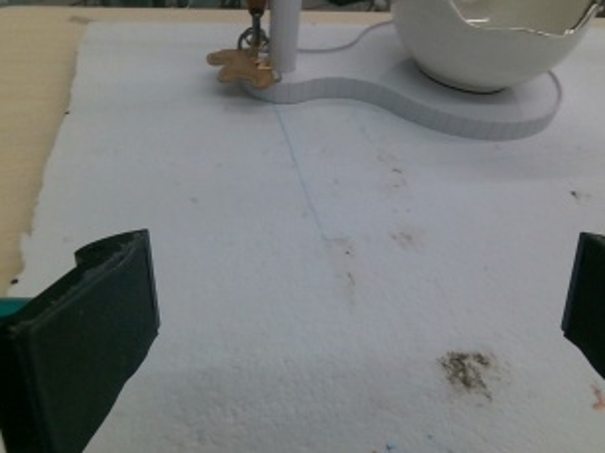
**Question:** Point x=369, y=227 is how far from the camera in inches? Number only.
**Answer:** 8.9

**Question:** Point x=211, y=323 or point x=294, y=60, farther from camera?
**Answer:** point x=294, y=60

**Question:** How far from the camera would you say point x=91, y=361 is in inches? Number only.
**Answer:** 2.6

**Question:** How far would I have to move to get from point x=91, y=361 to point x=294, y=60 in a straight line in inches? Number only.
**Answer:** 10.8

